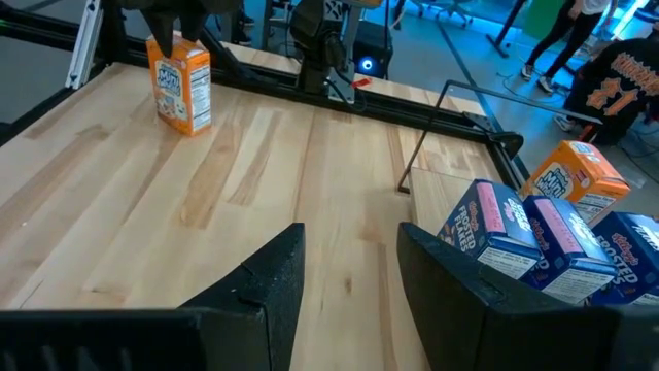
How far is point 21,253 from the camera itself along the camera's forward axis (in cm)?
32.4

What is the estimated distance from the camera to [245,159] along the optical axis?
0.491 meters

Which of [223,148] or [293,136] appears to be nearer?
[223,148]

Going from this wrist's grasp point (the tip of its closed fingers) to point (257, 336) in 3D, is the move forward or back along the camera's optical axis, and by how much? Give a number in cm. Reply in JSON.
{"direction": "back", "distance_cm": 5.3}

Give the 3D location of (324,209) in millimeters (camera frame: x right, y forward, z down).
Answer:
(-5, 451, 35)

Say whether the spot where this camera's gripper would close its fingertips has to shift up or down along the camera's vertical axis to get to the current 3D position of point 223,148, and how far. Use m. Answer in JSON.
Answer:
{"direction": "up", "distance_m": 0.070}

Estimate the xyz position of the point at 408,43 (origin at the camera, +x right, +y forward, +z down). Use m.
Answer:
(0.828, 3.456, -1.446)

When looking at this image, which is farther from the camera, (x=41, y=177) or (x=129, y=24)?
(x=129, y=24)

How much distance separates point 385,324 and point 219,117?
0.405 meters

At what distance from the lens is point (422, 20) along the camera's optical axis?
4.258 meters

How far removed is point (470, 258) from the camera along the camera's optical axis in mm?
80

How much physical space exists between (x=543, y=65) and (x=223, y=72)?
3.962 meters

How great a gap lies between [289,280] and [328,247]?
13.08 inches

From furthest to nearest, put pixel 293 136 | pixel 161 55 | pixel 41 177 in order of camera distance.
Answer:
pixel 293 136
pixel 161 55
pixel 41 177

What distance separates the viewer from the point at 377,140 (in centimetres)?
59.9

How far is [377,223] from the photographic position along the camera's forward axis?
0.453 metres

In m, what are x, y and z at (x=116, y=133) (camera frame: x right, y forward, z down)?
(-0.302, 0.476, -0.072)

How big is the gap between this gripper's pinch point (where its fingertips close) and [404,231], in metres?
0.015

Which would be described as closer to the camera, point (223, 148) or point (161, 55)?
point (161, 55)

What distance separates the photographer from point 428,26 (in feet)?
13.503

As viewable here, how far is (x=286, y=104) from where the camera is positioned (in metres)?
0.628

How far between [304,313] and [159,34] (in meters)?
0.365

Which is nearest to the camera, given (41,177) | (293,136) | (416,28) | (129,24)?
(41,177)

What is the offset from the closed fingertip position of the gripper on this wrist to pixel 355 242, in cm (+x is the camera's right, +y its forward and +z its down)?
(2.4, 31.1, 5.5)

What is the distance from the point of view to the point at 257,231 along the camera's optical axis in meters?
0.403

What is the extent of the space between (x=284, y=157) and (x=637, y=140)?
366.4 cm

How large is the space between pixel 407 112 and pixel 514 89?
301.4 centimetres
